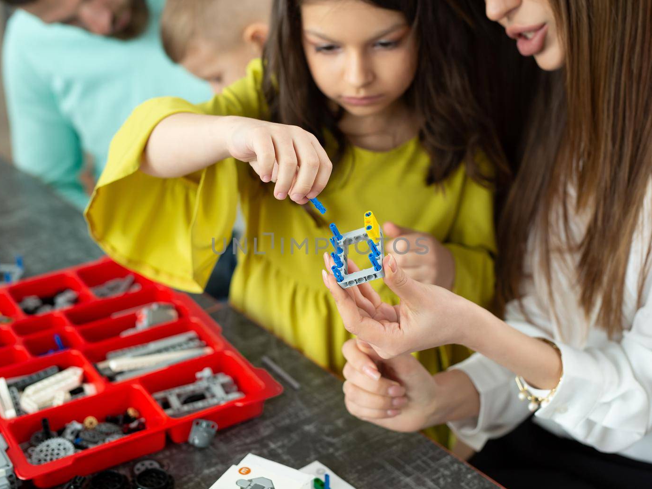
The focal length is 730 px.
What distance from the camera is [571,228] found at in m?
1.01

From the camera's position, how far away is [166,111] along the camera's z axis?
2.68 feet

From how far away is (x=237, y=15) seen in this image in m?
1.46

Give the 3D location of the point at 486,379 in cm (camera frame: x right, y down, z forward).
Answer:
(21, 18, 97)

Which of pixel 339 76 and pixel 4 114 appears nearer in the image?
pixel 339 76

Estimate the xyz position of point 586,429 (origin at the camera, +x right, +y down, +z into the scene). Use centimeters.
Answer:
(32, 23, 89)

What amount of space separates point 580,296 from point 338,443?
1.32 ft

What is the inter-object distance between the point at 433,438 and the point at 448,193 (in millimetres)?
378

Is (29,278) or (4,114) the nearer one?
(29,278)

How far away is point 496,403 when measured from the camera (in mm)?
980

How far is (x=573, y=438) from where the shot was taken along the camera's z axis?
104 cm

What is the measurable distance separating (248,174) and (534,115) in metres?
0.41

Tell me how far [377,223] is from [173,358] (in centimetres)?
40

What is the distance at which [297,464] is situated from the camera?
0.80 meters

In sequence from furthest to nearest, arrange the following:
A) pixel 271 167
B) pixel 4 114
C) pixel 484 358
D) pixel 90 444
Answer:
pixel 4 114, pixel 484 358, pixel 90 444, pixel 271 167

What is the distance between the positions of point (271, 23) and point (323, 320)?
1.38ft

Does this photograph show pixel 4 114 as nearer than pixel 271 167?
No

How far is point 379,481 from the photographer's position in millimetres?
777

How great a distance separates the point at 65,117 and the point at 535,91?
4.38 ft

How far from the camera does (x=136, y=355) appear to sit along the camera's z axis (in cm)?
93

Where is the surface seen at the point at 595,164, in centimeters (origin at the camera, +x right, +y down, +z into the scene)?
(34, -10, 93)

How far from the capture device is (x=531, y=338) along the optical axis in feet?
2.73

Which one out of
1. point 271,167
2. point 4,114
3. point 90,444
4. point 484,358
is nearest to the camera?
point 271,167
